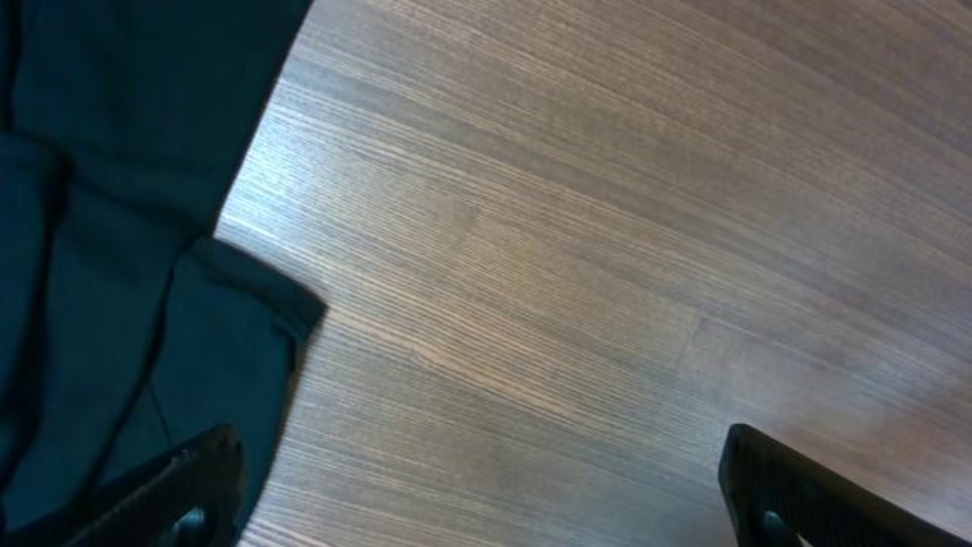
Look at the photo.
(1) Measured only along the gripper's pointing direction, how far away from the fingertips is the black garment at [137, 76]?
Solution: approx. 8.3 inches
(2) Please state the horizontal and vertical adjustment that aligns the gripper's axis with the black garment at [137, 76].
Solution: left by 7.4 inches; up by 2.1 inches
